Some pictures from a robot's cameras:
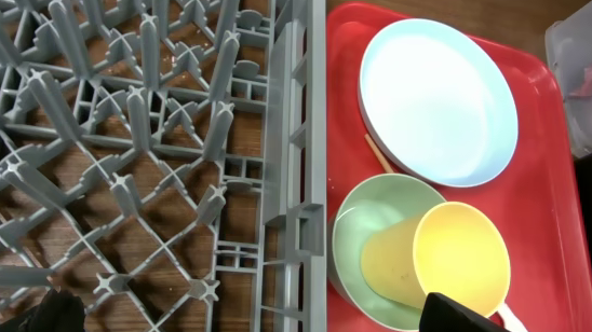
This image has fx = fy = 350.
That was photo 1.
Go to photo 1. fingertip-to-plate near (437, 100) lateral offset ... 19 cm to the right
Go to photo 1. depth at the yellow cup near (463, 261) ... 26 cm
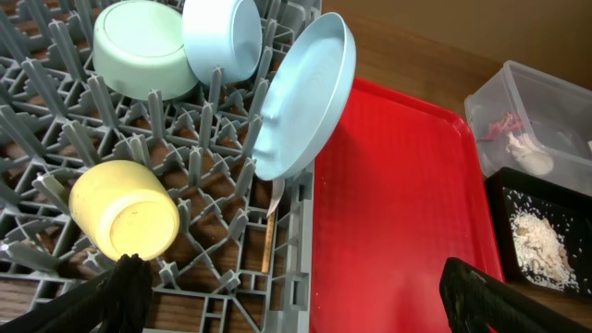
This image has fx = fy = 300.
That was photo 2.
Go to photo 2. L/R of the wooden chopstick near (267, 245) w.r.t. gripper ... left
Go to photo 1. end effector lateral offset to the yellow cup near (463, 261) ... 15 cm to the right
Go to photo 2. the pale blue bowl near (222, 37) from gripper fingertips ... 29 cm
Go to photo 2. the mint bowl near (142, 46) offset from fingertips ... 16 cm to the left, 5 cm up and 26 cm forward
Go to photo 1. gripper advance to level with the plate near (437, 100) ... 30 cm
